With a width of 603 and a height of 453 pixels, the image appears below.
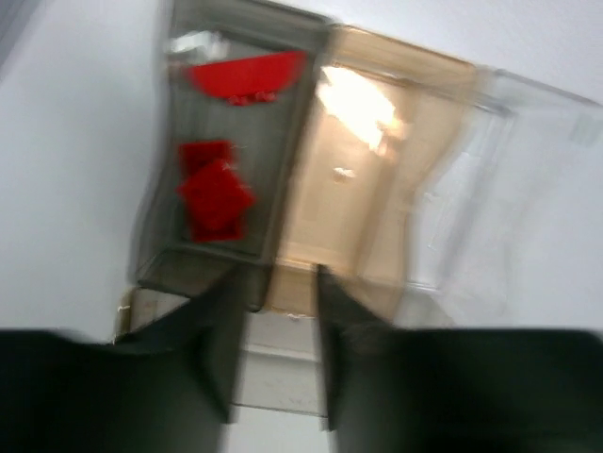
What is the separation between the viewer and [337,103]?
0.250m

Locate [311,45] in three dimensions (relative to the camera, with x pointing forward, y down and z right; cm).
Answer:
(18.6, -9.3, 0.9)

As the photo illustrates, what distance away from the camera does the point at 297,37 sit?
0.644 ft

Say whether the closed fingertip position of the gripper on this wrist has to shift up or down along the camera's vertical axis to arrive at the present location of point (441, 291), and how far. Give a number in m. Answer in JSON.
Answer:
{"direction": "down", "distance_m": 0.033}

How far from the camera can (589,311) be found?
1.059 feet

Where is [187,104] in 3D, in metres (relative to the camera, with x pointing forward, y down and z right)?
(0.234, -0.080, -0.068)

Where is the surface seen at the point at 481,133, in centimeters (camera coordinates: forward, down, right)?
(26.5, -7.0, 13.6)

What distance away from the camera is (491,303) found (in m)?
0.311

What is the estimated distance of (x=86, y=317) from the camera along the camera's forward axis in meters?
0.284

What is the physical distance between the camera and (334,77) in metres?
0.245

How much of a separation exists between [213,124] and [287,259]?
0.111m

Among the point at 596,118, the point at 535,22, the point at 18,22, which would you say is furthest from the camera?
the point at 596,118

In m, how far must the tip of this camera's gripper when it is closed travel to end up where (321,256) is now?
0.138

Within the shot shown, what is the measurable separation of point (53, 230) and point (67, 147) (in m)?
0.061

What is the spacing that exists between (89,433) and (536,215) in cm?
33.4

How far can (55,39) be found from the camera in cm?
22.4

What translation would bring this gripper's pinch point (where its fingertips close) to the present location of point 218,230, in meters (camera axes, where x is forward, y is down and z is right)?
(0.084, -0.016, -0.043)

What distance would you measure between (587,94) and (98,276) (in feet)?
1.246

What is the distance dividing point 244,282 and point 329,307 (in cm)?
3.4

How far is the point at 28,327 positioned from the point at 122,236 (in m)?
0.107

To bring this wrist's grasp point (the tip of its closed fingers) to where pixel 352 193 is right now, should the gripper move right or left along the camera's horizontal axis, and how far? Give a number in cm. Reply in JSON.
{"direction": "right", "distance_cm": 4.8}

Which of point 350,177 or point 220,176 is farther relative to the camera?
point 350,177

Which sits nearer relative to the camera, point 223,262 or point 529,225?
point 223,262

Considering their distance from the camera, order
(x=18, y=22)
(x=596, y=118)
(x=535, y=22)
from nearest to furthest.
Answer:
(x=18, y=22) → (x=535, y=22) → (x=596, y=118)

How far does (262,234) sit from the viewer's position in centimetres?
27.2

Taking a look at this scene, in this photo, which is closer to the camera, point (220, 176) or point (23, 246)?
point (220, 176)

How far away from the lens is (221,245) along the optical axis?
0.889 feet
